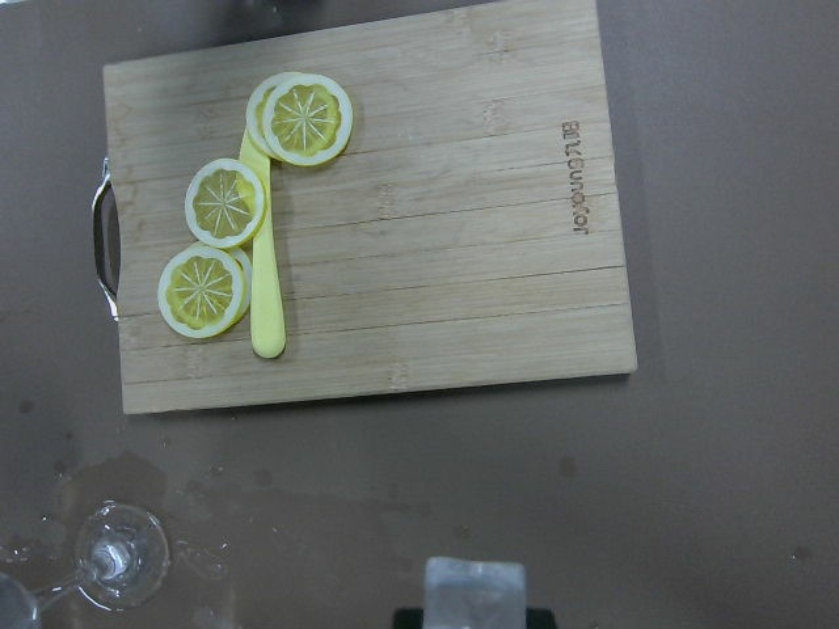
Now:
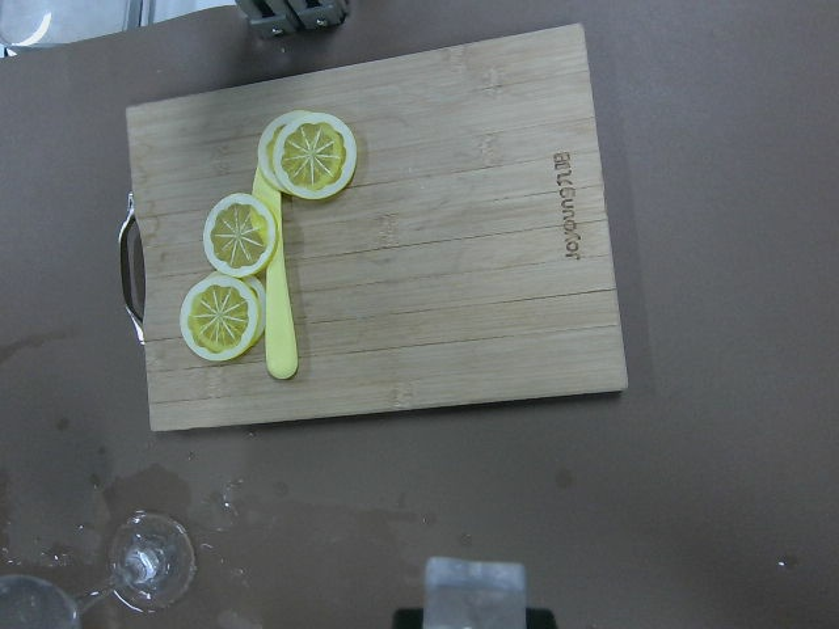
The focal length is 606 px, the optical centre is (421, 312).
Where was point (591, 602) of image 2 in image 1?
[596, 597]
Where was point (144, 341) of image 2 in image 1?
[118, 317]
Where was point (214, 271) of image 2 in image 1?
[196, 242]
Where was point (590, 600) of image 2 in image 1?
[594, 596]
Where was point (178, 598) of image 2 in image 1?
[150, 595]
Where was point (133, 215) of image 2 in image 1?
[108, 181]
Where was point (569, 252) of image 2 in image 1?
[577, 226]
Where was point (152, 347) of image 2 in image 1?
[127, 324]
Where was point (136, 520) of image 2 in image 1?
[106, 511]
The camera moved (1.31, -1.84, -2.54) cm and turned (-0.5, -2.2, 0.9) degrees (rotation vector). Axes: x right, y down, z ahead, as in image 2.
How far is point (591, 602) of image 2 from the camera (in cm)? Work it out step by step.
Match in image 1: (596, 597)
Lens distortion: small
Without the rotation = (596, 597) rotated by (0.5, 2.2, -0.9) degrees = (625, 591)
Parallax in x = 625 - 591 = 34 px
Pixels from centre = 625 - 421 = 204 px
Depth = (focal length · move right - pixels from centre · move ahead) / parallax = (606 · 1.31 - 204 · (-2.54)) / 34 = (793.86 - (-518.16)) / 34 = 1312.02 / 34 = 38.6 cm
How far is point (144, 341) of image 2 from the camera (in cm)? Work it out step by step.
Match in image 1: (118, 317)
Lens distortion: small
Without the rotation = (118, 317) rotated by (0.5, 2.2, -0.9) degrees = (147, 316)
Parallax in y = 316 - 341 = -25 px
Pixels from centre = 316 - 312 = 4 px
Depth = (focal length · move down - pixels from centre · move ahead) / parallax = (606 · (-1.84) - 4 · (-2.54)) / (-25) = (-1115.04 - (-10.16)) / (-25) = -1104.88 / (-25) = 44.2 cm
